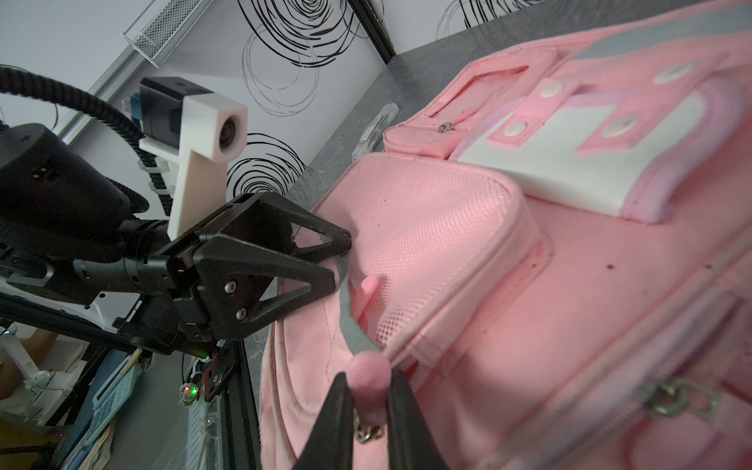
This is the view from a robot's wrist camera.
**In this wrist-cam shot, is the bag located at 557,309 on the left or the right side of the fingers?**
I'm going with right.

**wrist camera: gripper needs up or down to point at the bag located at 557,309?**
Direction: up.

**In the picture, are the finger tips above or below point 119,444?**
In the picture, the finger tips are above point 119,444.

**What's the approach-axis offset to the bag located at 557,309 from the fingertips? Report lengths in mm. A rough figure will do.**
The bag located at 557,309: 7 millimetres.

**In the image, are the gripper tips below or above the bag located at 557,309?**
The gripper tips appear below the bag located at 557,309 in the image.

